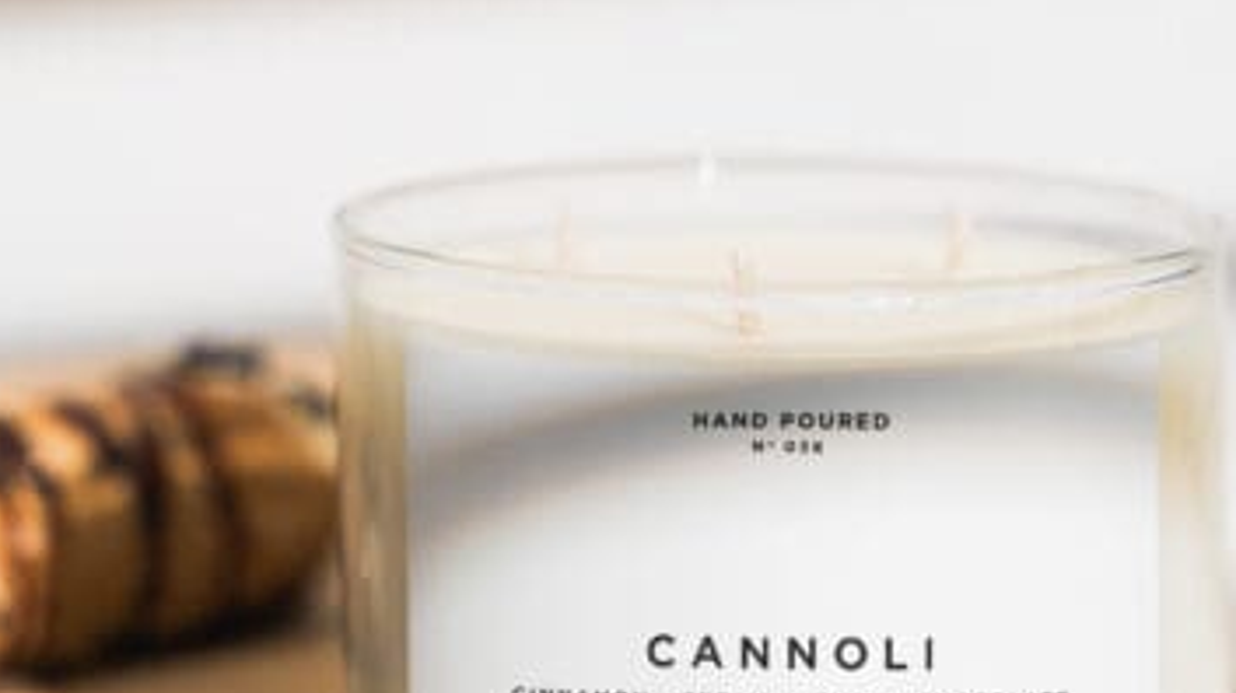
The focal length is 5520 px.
Q1. what depth is the glass jar rim at
Use metres.
A1. around 0.718 m

Q2. What's the range from the camera to the white soy wax candle? Use metres.
A2. around 0.594 m

Q3. At what distance from the camera does the surface at (460, 575) appear? Use metres.
A3. around 0.607 m

Q4. Depth check: which is nearer the camera, the surface at (954, 330) or the surface at (341, 120)?
A4. the surface at (954, 330)

Q5. Estimate the camera's range to the surface at (1104, 127). Use metres.
A5. around 0.936 m

Q6. Say how far the white soy wax candle at pixel (782, 631) is from the glass jar rim at pixel (859, 187). Use metres.
A6. around 0.132 m

